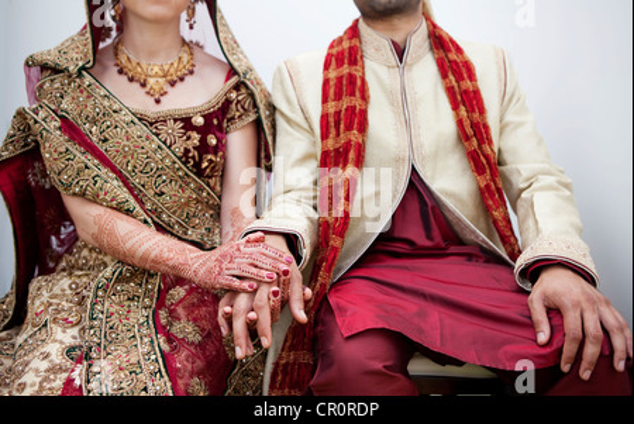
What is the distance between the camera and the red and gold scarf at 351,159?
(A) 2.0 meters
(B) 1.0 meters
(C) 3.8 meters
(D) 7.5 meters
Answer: A
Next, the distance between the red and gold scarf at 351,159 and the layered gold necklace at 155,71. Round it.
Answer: 0.4 meters
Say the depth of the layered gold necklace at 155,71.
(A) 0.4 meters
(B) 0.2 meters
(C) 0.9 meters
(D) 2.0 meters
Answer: D
